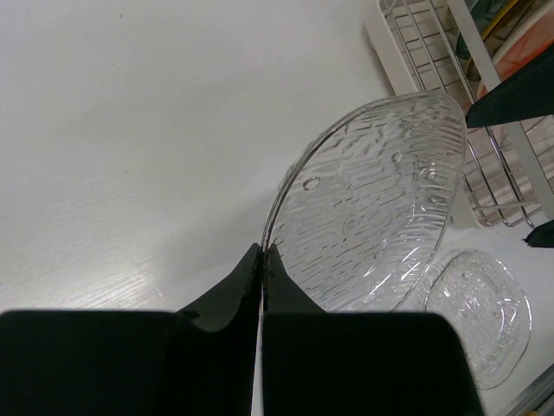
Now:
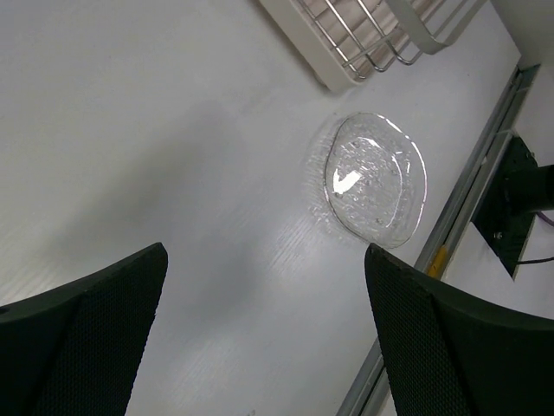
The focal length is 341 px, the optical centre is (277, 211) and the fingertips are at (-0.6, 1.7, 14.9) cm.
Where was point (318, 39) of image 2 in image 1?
[458, 180]
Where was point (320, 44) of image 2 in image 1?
[459, 184]
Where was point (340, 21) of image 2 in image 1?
[480, 170]
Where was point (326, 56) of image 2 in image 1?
[461, 195]
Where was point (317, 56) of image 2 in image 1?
[451, 194]
